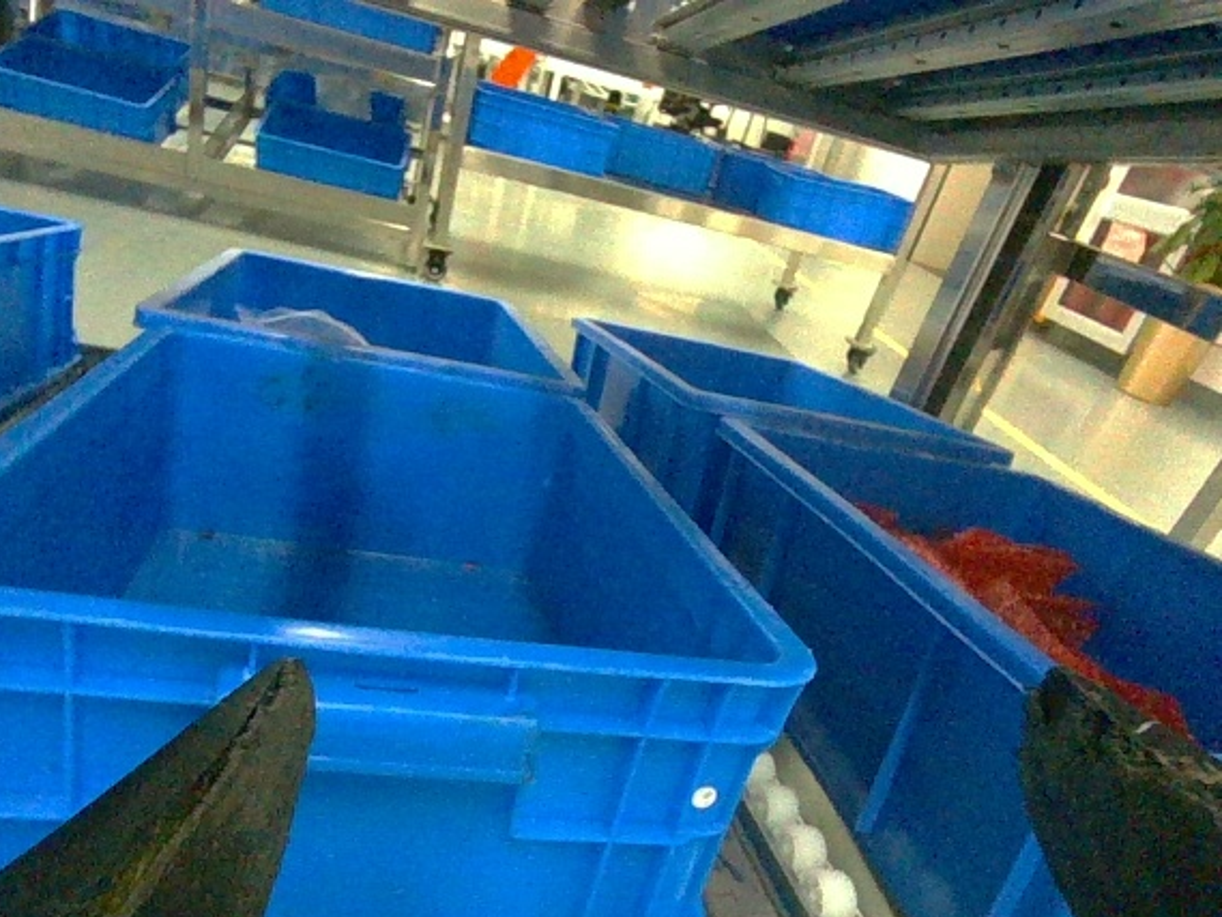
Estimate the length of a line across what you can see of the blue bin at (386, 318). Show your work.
True span ≈ 34.3 cm
Opposite edges: (175, 285), (544, 343)
Span in pixels = sqrt((544 - 175)^2 + (343 - 285)^2) = 374 px
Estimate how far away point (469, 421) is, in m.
0.680
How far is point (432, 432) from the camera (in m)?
0.677
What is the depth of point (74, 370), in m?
0.965
